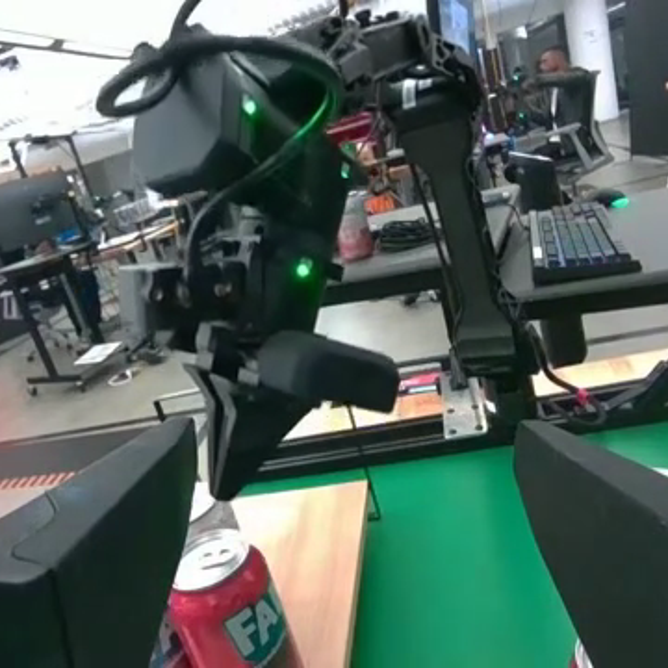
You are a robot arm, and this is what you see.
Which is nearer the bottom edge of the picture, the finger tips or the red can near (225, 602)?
the red can near (225, 602)
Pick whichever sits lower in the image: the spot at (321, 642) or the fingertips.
the spot at (321, 642)
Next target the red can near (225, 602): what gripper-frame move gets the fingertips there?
left by 5.5 centimetres / down by 20.3 centimetres / forward by 17.4 centimetres
